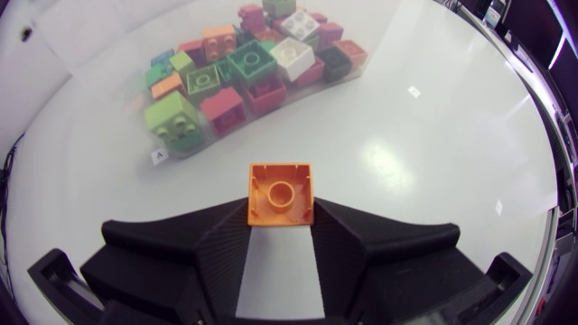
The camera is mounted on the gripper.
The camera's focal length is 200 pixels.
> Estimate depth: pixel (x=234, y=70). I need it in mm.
The depth is 119 mm.
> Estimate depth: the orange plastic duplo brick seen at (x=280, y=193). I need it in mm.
The depth is 105 mm.
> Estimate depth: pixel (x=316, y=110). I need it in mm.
The depth is 193 mm.
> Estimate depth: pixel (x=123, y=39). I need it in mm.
The depth is 143 mm.
